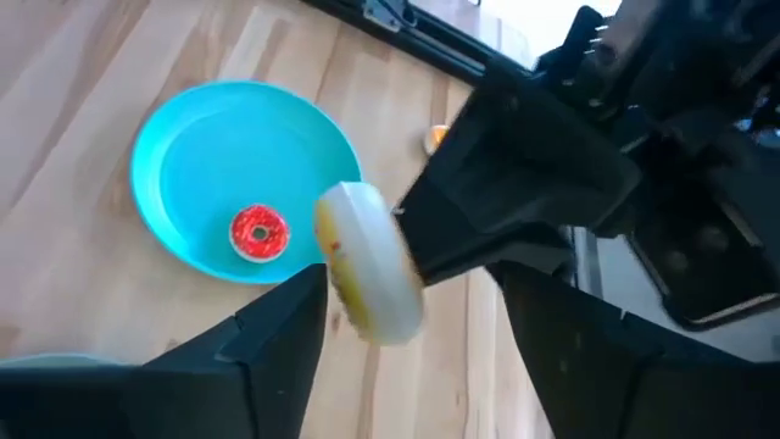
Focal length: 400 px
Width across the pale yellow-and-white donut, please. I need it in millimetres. 20
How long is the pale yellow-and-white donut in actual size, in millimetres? 42
